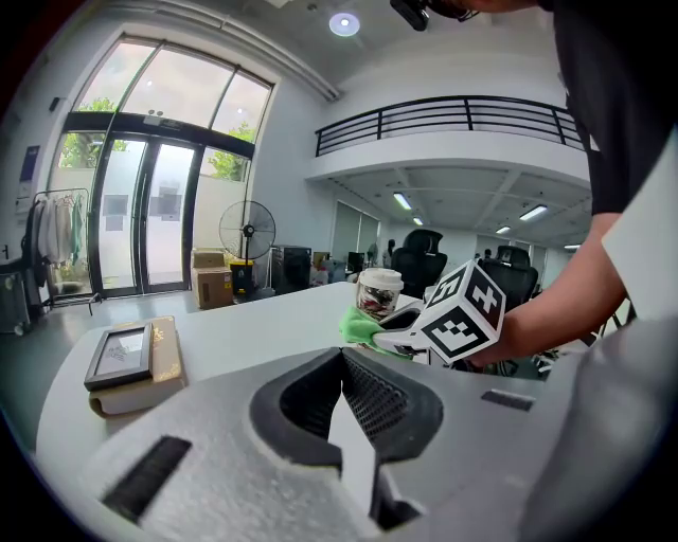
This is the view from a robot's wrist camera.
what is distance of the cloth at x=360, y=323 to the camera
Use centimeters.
27 cm.
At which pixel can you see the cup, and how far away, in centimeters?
x=378, y=292, 29 cm
